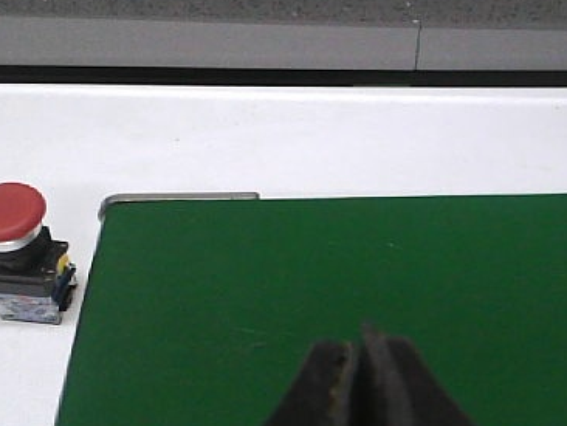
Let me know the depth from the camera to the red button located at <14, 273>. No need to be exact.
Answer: around 403 millimetres
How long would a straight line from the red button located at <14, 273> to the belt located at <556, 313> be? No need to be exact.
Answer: around 269 millimetres
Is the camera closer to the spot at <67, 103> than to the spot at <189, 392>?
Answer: no
